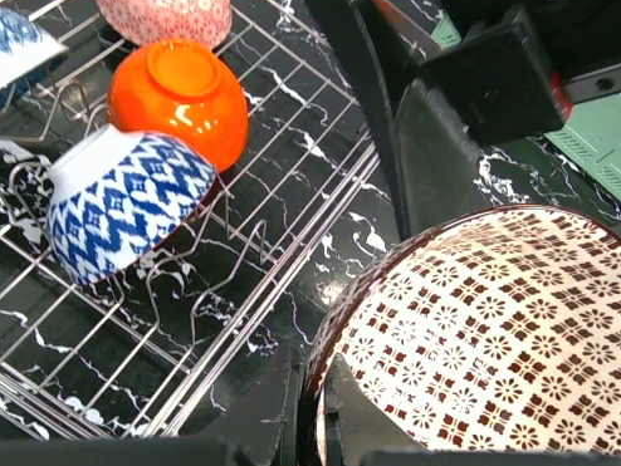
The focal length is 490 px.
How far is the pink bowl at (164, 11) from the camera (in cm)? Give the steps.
Actual size ≈ 10.5 cm
Edges: (106, 20), (231, 20)
Size in pixels = 231 - 106 = 125 px
Depth = focal length * actual size / size in pixels = 490 * 10.5 / 125 = 41.2 cm
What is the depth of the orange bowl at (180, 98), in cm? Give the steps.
Actual size ≈ 10.0 cm
Edges: (117, 68), (247, 124)
Size in pixels = sqrt((247 - 117)^2 + (124 - 68)^2) = 142 px
Depth = focal length * actual size / size in pixels = 490 * 10.0 / 142 = 34.5 cm
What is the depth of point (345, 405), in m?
0.096
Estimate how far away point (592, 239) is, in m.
0.138
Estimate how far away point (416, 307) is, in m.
0.157
